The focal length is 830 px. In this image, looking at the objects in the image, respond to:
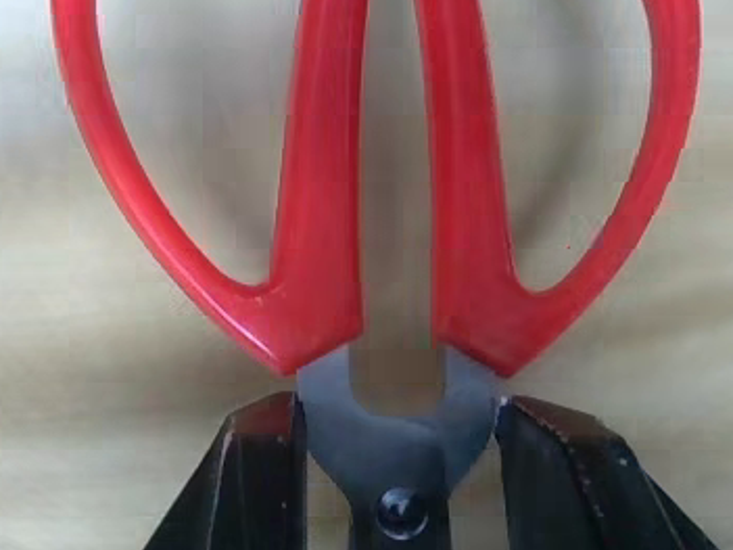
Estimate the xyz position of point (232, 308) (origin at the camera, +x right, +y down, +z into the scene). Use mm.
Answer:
(-17, 4, 103)

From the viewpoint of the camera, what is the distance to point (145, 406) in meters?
0.123

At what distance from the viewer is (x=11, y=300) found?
5.01 inches

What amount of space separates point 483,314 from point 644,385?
44mm

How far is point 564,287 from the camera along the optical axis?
0.110 meters

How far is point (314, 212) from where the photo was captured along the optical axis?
0.099 meters

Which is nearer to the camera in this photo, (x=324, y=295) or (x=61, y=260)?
(x=324, y=295)

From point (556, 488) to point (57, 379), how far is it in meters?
0.079

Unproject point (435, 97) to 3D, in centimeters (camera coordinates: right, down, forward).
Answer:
(0.8, -2.1, 10.3)

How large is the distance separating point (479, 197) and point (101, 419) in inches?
2.58

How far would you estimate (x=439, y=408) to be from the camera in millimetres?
102

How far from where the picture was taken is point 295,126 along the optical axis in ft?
0.327

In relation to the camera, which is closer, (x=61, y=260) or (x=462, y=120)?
(x=462, y=120)

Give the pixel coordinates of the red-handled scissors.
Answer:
(379, 162)

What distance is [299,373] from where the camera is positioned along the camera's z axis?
0.330 feet

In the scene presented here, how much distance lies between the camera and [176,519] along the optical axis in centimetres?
7.7

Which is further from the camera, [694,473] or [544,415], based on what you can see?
[694,473]
